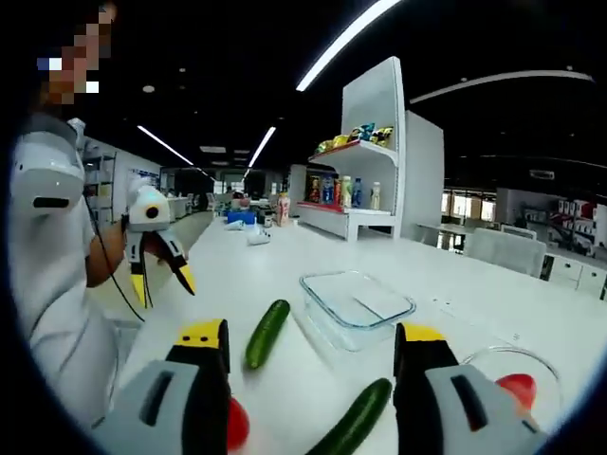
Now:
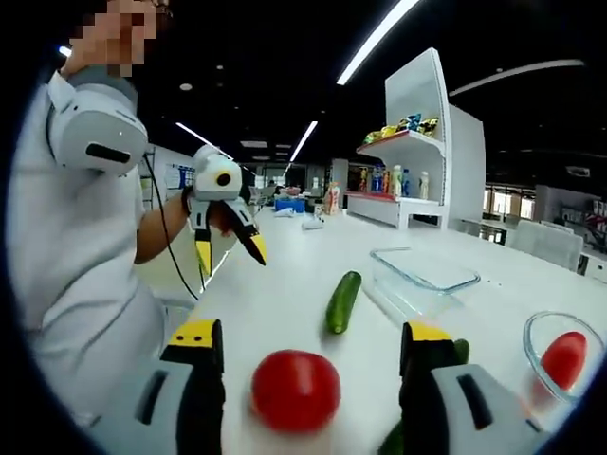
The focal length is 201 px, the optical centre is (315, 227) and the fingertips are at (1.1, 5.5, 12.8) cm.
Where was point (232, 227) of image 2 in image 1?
[165, 257]
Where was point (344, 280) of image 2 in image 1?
[271, 310]
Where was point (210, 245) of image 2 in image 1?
[144, 278]
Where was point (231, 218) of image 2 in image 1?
[164, 248]
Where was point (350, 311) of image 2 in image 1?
[273, 343]
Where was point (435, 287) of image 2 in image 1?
[359, 324]
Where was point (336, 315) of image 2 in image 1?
[254, 350]
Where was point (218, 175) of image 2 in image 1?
[147, 209]
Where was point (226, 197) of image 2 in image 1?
[157, 228]
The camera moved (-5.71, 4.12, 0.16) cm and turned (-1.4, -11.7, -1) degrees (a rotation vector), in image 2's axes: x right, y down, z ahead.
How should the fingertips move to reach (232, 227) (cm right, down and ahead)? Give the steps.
Match in image 1: (165, 257)
Lens distortion: too large to triangulate
Depth ≈ 32.8 cm
Right of the camera ≈ -14.3 cm
Down from the camera ≈ 0.1 cm
From the fingertips = (right, down, depth) - fingertips = (-14.3, 0.1, 32.8) - (1.1, 5.5, 12.8) = (-15.4, -5.4, 20.0) cm
Would the fingertips close on that exact spot? no
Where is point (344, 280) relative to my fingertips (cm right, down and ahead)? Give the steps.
Match in image 1: (271, 310)
Lens distortion: too large to triangulate
Depth ≈ 30.2 cm
Right of the camera ≈ 4.6 cm
Down from the camera ≈ 8.2 cm
From the fingertips = (right, down, depth) - fingertips = (4.6, 8.2, 30.2) - (1.1, 5.5, 12.8) = (3.5, 2.7, 17.4) cm
Would the fingertips close on that exact spot? no
